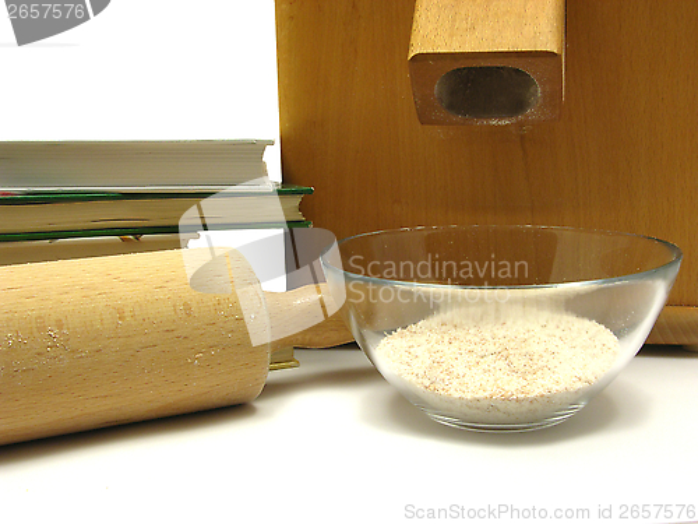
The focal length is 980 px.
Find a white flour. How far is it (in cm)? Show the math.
Location: (497, 365)
Opposite edges: (380, 365), (614, 359)
Size in the image = √((614 - 380)² + (365 - 359)²) = 234 px
Physical size ≈ 10.9 cm
Depth = focal length × physical size / size in the image = 980 × 10.9 / 234 = 45.6 cm
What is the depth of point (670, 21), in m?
0.552
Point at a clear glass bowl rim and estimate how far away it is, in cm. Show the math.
Location: (524, 285)
Opposite edges: (320, 260), (680, 257)
Size in the image = √((680 - 320)² + (260 - 257)²) = 360 px
Physical size ≈ 17.5 cm
Depth = focal length × physical size / size in the image = 980 × 17.5 / 360 = 47.6 cm
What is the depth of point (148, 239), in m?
0.559
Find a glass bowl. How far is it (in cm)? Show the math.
Location: (500, 315)
Opposite edges: (344, 315), (656, 315)
Size in the image = 656 - 344 = 312 px
Physical size ≈ 14.7 cm
Depth = focal length × physical size / size in the image = 980 × 14.7 / 312 = 46.2 cm
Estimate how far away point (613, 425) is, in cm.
48.0
